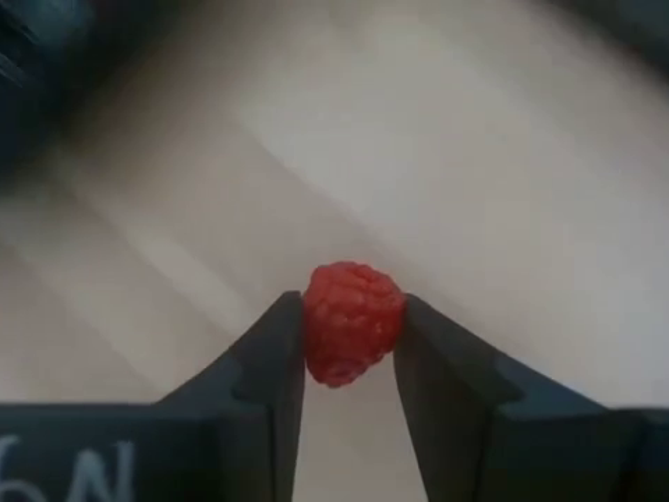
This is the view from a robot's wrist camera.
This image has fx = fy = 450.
The point at [337, 45] — depth, in inches? No need to be exact.
6 in.
The bumpy red berry at [350, 324] — depth, in inches? No need to be exact.
4 in.
The point at [333, 227] — depth, in inches? No need to be exact.
6 in.
The point at [165, 267] — depth, in inches? No need to be exact.
6 in.
The point at [432, 469] — depth, in inches? No need to be exact.
3 in.
The point at [388, 126] — depth, in inches? No need to be exact.
6 in.
From the bumpy red berry at [350, 324], how far is the point at [333, 227], in inches? No need to be exact.
3 in.
Estimate the distance from the camera to the point at [443, 45]. Measure in inches. No need to be exact.
6 in.
